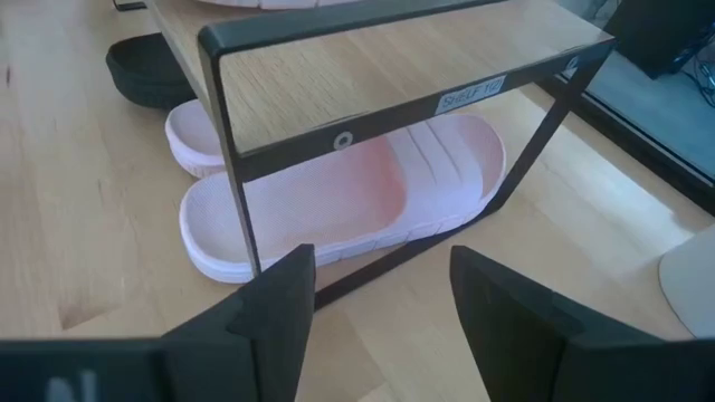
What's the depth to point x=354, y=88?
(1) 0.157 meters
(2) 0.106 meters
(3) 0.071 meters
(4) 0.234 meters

2

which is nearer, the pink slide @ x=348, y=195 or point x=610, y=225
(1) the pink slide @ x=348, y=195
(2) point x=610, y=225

1

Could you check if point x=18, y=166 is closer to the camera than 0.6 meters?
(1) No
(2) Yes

2

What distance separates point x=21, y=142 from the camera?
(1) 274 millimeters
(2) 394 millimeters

1

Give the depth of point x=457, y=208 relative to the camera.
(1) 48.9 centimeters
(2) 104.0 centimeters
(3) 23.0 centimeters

3

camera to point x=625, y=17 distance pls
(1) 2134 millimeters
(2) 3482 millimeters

1

